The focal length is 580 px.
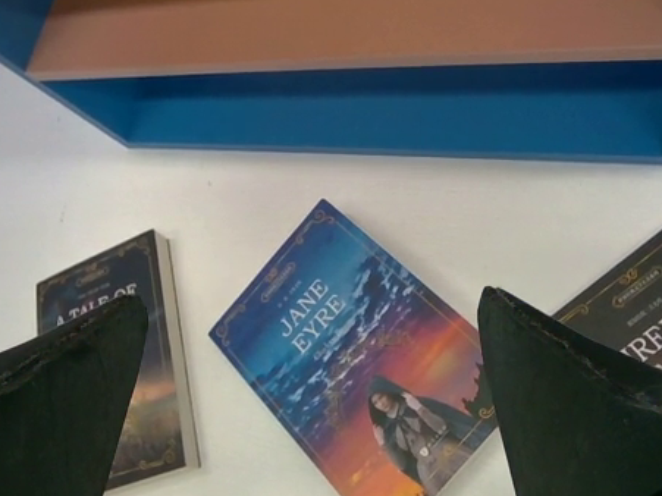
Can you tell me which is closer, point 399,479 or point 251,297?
point 399,479

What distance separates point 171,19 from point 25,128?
341mm

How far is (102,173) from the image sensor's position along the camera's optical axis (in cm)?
60.1

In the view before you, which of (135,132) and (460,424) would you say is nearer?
(460,424)

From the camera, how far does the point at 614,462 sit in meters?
0.080

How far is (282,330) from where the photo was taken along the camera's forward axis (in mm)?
442

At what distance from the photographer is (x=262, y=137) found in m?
0.529

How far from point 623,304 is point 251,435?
0.284m

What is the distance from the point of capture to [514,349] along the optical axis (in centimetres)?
12.3

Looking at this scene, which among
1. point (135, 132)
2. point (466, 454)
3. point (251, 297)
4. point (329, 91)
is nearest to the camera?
point (466, 454)

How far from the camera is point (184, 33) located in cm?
41.8

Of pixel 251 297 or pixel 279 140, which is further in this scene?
pixel 279 140

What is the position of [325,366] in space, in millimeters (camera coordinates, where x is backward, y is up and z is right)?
(-422, -85, -4)

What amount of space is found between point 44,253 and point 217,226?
0.207 meters

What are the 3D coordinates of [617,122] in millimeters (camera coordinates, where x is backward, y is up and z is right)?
(-415, 91, 207)

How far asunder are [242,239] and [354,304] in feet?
0.447

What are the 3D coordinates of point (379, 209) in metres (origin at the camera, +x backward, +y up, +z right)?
(-0.474, 0.032, 0.039)

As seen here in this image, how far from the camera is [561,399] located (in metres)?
0.098

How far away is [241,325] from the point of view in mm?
458

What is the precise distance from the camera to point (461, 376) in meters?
0.384

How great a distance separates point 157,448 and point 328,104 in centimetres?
32.0

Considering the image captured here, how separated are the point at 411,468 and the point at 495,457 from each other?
0.057m

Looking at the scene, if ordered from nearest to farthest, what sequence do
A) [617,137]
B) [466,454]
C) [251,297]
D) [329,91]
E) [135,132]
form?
[466,454], [617,137], [251,297], [329,91], [135,132]
